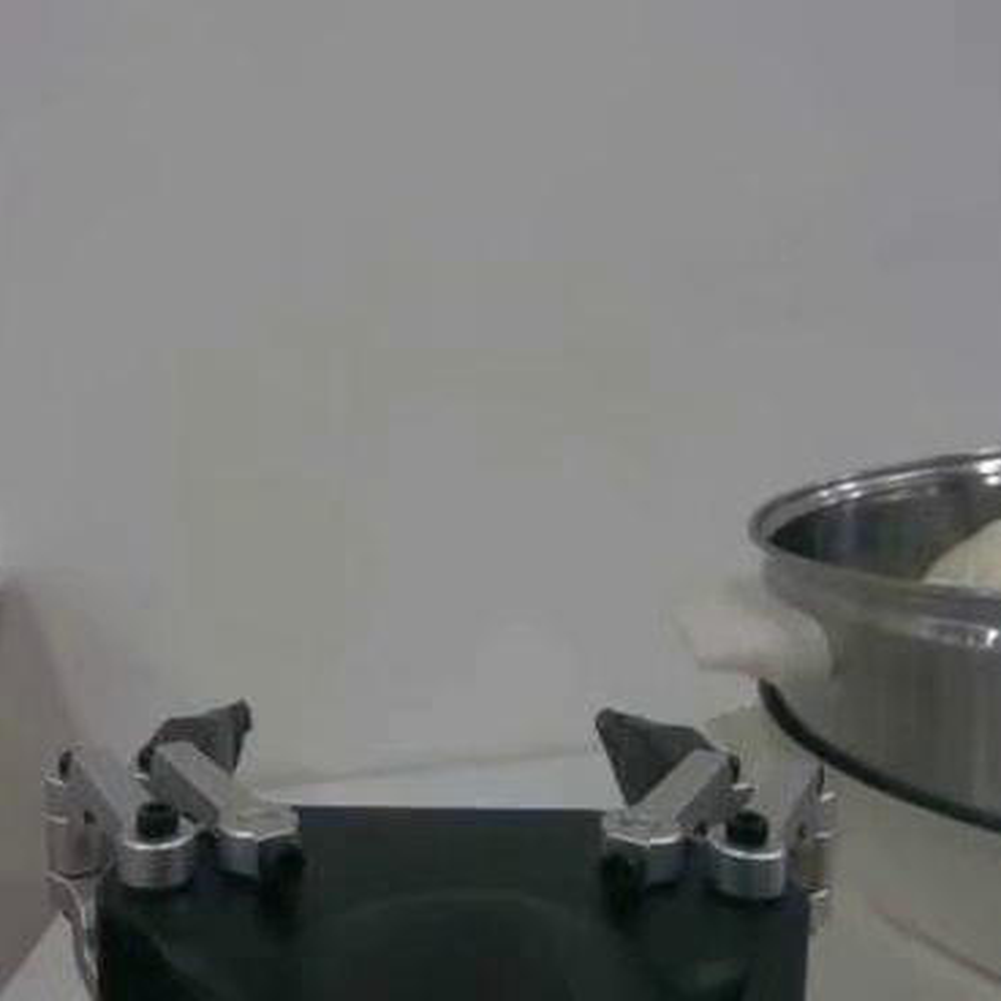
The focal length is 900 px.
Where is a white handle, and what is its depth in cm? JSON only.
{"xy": [749, 635], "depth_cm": 32.0}
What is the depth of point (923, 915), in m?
0.290
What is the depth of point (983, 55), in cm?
59.5
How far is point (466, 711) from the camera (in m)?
0.695
